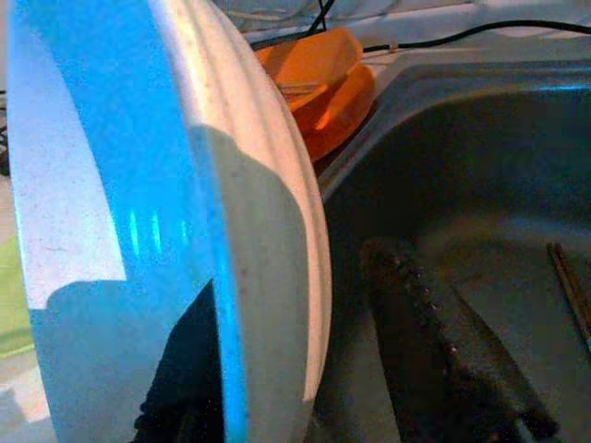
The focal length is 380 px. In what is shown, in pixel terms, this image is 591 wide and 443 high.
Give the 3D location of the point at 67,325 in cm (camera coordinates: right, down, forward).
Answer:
(-10.1, 5.1, 16.7)

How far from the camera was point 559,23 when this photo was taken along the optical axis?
0.34 m

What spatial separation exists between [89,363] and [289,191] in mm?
147

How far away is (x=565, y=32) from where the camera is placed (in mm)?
338

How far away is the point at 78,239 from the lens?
17.7 centimetres

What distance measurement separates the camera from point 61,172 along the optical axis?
0.558 ft

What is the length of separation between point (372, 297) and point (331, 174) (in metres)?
0.23

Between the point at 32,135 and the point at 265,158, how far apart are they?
0.15m

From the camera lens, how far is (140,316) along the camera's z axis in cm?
17.3

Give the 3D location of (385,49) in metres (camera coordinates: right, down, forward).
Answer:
(0.115, -0.200, 0.443)

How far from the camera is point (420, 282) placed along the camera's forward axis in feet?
0.25

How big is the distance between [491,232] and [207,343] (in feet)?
1.34

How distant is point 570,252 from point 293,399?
41.4 centimetres

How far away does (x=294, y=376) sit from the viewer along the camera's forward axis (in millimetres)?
62

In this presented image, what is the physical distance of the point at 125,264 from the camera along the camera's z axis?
0.18m

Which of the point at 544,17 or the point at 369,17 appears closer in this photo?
the point at 544,17

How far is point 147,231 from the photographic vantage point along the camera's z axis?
0.577 ft

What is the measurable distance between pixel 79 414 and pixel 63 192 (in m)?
0.10

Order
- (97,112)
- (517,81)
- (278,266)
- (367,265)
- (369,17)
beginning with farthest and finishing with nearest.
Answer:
(369,17) > (517,81) > (97,112) > (367,265) > (278,266)

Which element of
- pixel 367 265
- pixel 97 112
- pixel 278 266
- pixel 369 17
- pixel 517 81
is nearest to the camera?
pixel 278 266

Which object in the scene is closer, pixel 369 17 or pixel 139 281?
pixel 139 281

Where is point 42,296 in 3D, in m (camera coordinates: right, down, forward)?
(-0.114, 0.038, 0.170)

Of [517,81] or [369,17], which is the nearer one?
[517,81]
